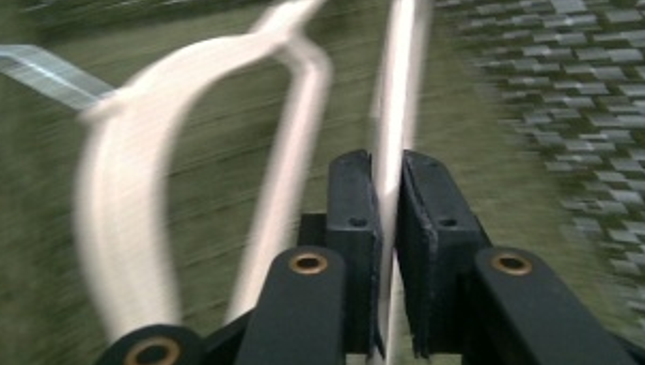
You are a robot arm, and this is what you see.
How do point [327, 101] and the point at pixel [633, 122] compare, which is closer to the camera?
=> point at pixel [633, 122]
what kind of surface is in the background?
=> Dark green, fabric-like surface
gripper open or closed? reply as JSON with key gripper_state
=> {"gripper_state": "closed"}
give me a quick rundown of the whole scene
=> A black two-finger gripper has a pale, cream-coloured frame that looks like a plastic hanger between its fingers. Behind it is a dark green surface, with a grey-and-dark woven-looking pattern on the right. The picture is blurred by motion.
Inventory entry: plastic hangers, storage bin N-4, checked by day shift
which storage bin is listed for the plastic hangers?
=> Bin N-4
